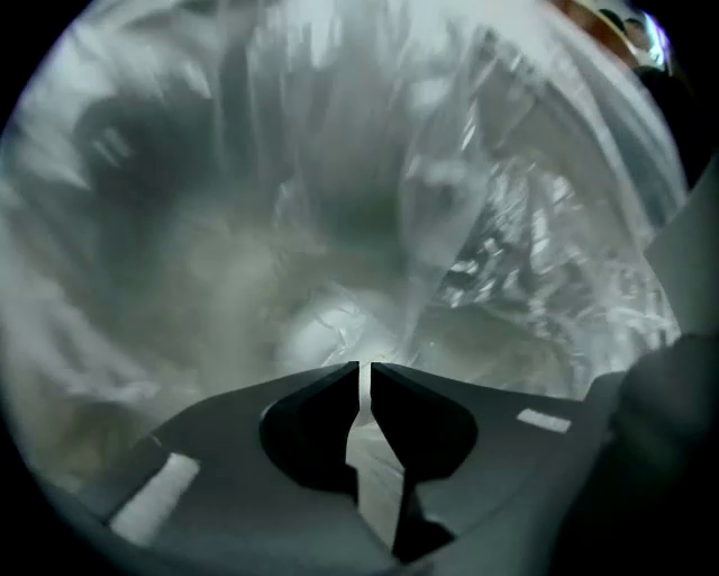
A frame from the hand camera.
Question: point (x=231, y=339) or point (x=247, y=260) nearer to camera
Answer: Of point (x=231, y=339) and point (x=247, y=260), the lower depth value goes to point (x=231, y=339).

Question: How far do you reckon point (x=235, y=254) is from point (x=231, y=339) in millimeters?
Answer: The actual distance between point (x=235, y=254) and point (x=231, y=339) is close to 137 mm.

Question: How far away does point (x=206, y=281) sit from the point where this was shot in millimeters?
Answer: In this image, the depth of point (x=206, y=281) is roughly 219 mm.

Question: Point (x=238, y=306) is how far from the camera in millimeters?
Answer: Judging by eye, point (x=238, y=306) is 225 mm from the camera.

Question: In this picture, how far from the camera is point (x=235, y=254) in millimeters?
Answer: The depth at point (x=235, y=254) is 245 mm.

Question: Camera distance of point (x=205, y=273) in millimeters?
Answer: From the viewpoint of this photo, point (x=205, y=273) is 222 mm away.

